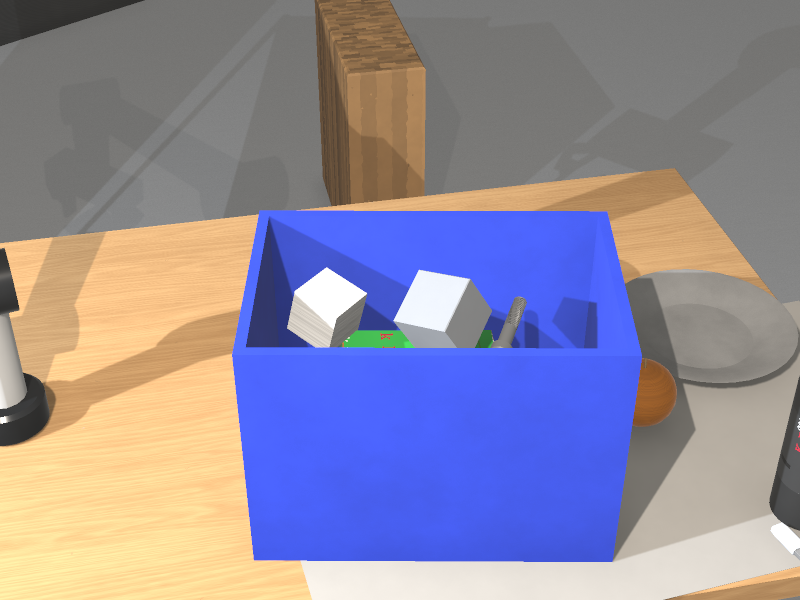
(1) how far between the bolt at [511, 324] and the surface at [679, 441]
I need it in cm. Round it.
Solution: 23
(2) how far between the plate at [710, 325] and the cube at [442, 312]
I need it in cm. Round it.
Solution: 43
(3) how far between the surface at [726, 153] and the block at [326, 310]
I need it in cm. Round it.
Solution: 244
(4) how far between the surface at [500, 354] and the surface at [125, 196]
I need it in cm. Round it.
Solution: 230
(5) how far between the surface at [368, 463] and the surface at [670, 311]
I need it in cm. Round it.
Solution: 48
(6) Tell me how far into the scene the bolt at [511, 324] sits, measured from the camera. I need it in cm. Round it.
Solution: 104
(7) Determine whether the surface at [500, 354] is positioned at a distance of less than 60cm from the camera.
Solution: No
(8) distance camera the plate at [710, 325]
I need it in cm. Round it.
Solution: 129
